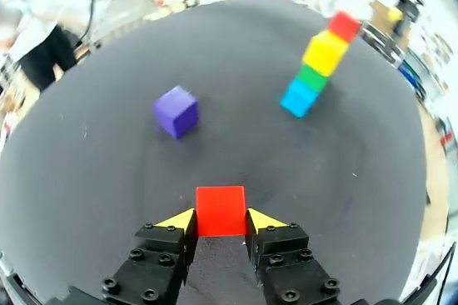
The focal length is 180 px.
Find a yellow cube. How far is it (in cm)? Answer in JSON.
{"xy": [326, 48], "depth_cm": 12.3}
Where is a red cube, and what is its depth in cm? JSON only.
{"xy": [221, 205], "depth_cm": 10.0}
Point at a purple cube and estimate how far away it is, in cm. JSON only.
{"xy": [175, 109], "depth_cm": 14.3}
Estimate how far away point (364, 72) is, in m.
0.279
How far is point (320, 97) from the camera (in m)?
0.212
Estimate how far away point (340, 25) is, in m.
0.128
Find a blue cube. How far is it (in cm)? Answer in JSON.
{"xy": [299, 98], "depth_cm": 17.7}
